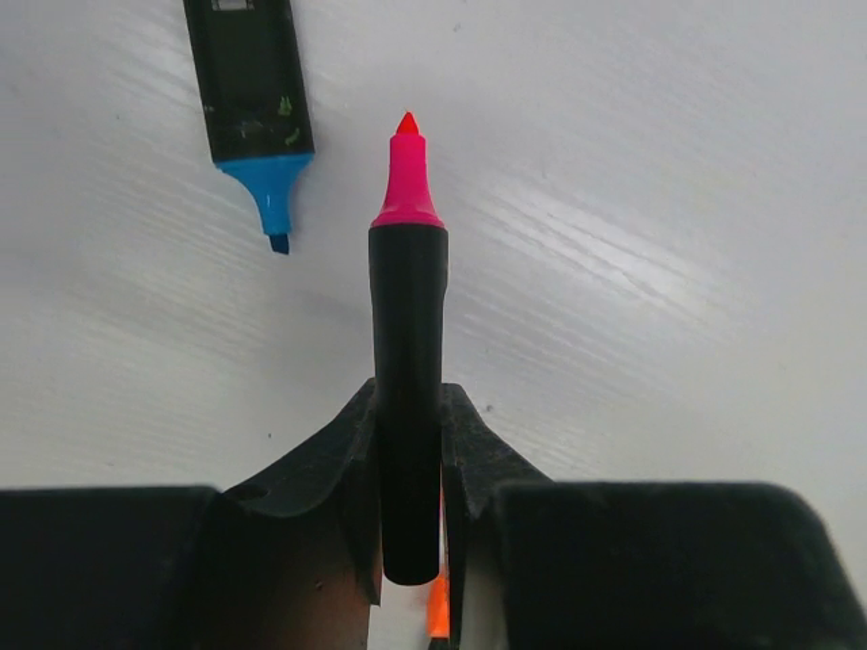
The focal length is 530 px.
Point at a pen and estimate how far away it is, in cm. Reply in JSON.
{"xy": [408, 240], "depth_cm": 10.4}
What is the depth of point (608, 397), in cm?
19.8
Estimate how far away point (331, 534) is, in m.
0.063
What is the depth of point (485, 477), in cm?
8.0
